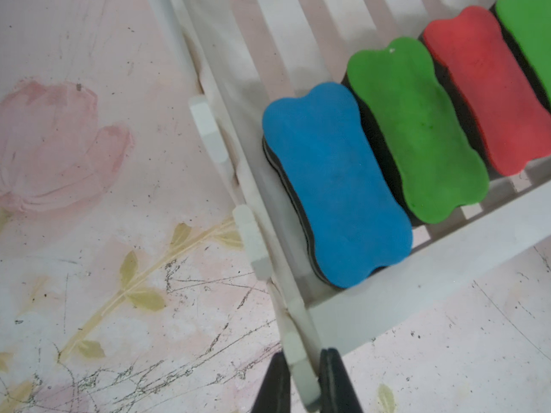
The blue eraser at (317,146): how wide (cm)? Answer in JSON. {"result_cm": 3.3}
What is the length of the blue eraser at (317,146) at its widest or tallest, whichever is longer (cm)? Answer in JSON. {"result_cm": 6.3}
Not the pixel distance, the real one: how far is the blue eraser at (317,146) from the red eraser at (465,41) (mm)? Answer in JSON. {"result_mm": 75}
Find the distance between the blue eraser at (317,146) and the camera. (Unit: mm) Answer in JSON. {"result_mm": 103}
